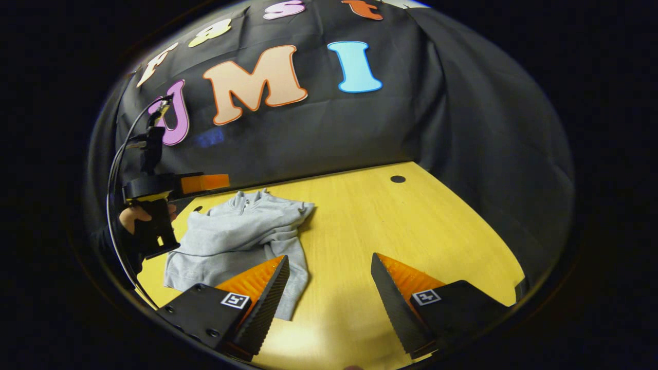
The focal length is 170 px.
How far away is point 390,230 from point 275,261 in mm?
291

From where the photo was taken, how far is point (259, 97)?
0.47 meters

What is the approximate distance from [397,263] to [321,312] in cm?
19.3

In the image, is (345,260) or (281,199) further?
(281,199)

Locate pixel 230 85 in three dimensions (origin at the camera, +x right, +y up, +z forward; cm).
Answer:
(-36.6, 43.5, 40.5)

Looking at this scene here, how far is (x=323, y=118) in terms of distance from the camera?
21.65 inches

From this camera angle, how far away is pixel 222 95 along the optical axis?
1.374 feet

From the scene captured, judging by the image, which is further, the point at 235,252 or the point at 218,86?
the point at 218,86

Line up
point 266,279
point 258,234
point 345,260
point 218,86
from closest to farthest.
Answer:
point 266,279, point 345,260, point 258,234, point 218,86

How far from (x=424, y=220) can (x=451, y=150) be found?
1.731 feet

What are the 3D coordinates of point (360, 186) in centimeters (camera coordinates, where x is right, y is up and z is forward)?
(10.3, 1.1, 54.9)

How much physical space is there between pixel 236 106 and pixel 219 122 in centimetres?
9.9

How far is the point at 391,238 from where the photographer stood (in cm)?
32.7

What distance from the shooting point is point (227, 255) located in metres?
0.31

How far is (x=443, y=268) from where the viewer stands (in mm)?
219

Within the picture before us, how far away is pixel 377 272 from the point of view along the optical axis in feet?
0.41

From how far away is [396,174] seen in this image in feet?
1.92

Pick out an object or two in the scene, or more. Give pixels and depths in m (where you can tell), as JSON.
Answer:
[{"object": "cable", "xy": [115, 164]}, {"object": "table", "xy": [411, 221], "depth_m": 0.359}]
